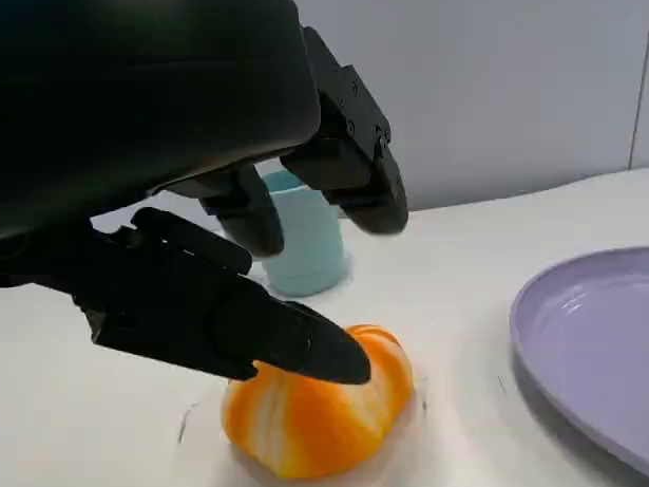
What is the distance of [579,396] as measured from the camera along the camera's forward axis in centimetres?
20.3

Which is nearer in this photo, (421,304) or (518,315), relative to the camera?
(518,315)

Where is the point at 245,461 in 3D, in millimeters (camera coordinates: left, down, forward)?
(41, 113, 214)

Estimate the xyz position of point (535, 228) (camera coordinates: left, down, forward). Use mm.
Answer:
(-200, -14, 391)

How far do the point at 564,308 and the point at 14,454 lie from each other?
354 millimetres

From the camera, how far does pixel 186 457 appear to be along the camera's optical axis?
0.224m

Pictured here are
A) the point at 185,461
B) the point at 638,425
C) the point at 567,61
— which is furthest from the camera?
the point at 567,61

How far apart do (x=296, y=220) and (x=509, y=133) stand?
0.334 meters

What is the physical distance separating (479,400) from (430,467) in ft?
0.161

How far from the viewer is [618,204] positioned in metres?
0.397

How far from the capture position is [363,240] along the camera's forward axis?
44.6 cm

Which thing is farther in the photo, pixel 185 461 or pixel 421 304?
pixel 421 304

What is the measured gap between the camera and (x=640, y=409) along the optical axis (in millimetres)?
191

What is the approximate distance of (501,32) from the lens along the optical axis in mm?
459

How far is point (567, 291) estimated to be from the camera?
27.5 centimetres

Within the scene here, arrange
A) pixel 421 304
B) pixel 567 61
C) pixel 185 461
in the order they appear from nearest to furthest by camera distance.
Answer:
pixel 185 461 → pixel 421 304 → pixel 567 61

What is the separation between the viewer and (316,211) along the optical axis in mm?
327

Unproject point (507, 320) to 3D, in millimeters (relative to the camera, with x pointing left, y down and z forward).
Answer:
(-122, 52, 276)

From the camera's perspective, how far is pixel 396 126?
0.529m

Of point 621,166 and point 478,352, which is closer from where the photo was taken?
point 478,352

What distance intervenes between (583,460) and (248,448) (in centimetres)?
15.0

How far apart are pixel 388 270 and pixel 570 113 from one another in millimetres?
314

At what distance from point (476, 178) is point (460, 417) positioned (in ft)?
1.326
